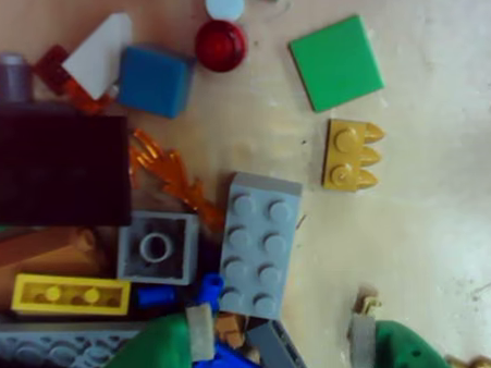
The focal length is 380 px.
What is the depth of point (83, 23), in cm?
13.2
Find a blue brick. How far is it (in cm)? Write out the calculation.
Location: (156, 75)
Edge pixels: (147, 112), (162, 49)
Size in pixels = √((162 - 147)² + (112 - 49)²) = 65 px
Physical size ≈ 2.1 cm
Depth = focal length × physical size / size in pixels = 380 × 2.1 / 65 = 12.3 cm
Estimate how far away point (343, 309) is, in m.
0.17
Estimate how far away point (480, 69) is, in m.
0.14
